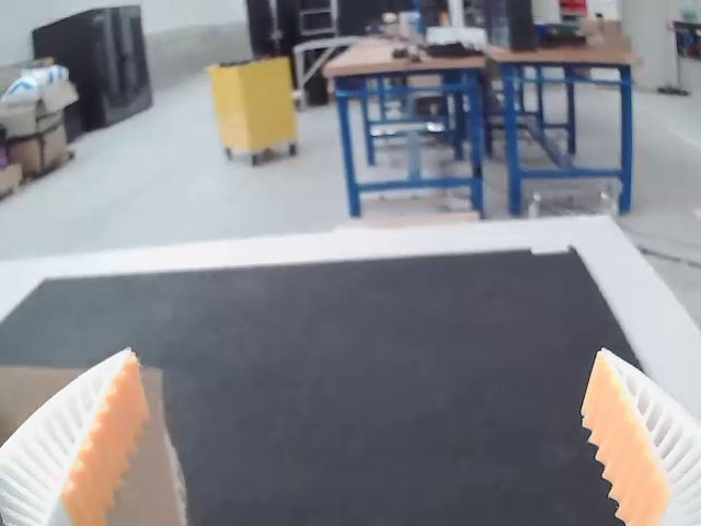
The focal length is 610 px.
Range to the spot at [302, 37], in metres? Tell me briefly.
The spot at [302, 37] sits about 7.08 metres away.
How far away from the viewer does the spot at [93, 276] sit, in metres? Tell me briefly.
About 1.07 metres from the camera.
Which is closer to the camera if you compare the spot at [261, 181] and the spot at [285, 47]? Tell me briefly.
The spot at [261, 181], by the look of it.
What is the distance between the camera and the spot at [175, 185], in metres? Tell me briefly.
I'd estimate 4.77 metres.
What depth does the camera see the spot at [184, 358] at, in metres? Tell me briefly.
The spot at [184, 358] sits about 0.76 metres away.
So how far away from us is the spot at [122, 283] in this picture, in metres? Tell me briefly.
Depth: 1.02 metres.
